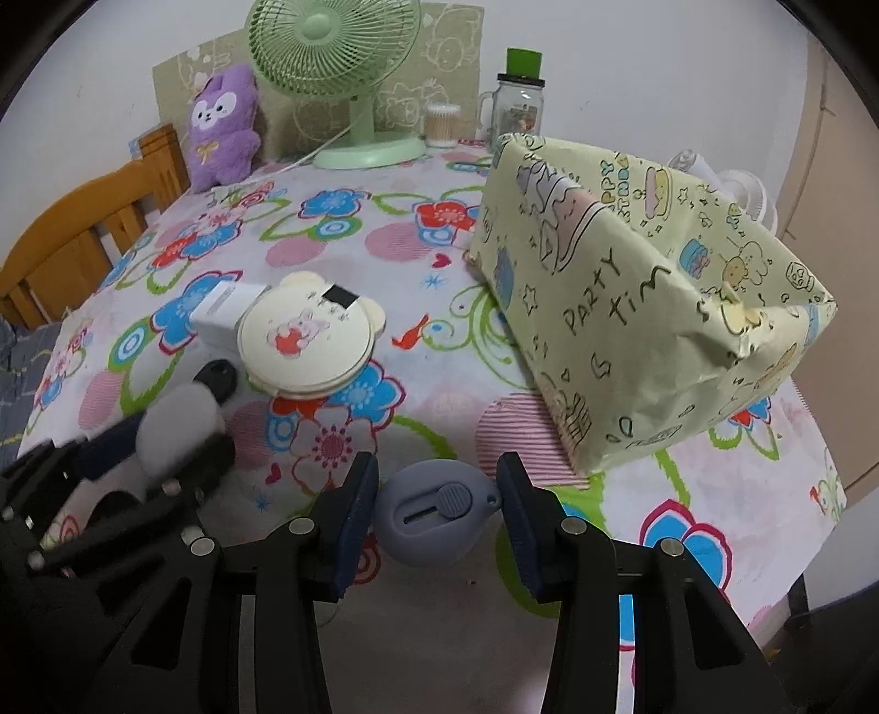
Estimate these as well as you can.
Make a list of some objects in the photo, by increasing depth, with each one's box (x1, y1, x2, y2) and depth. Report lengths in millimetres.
1. yellow paper box: [470, 135, 836, 475]; 78 mm
2. small black plastic part: [193, 359, 238, 406]; 161 mm
3. white plastic box: [190, 281, 269, 355]; 164 mm
4. small black plastic part: [322, 285, 358, 309]; 184 mm
5. glass mason jar: [477, 74, 545, 151]; 359 mm
6. cotton swab container: [425, 103, 461, 148]; 421 mm

